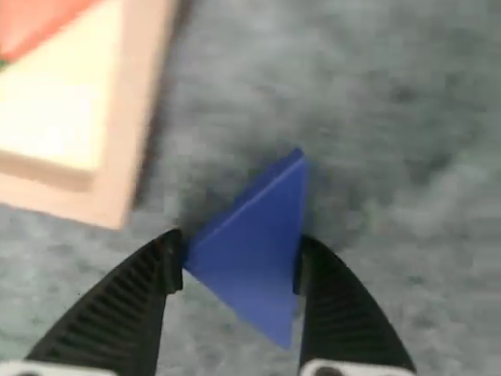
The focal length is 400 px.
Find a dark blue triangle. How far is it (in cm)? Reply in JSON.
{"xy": [255, 263], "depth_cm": 11.4}
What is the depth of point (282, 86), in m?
0.101
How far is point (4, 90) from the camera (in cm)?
10.0
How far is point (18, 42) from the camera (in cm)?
8.9
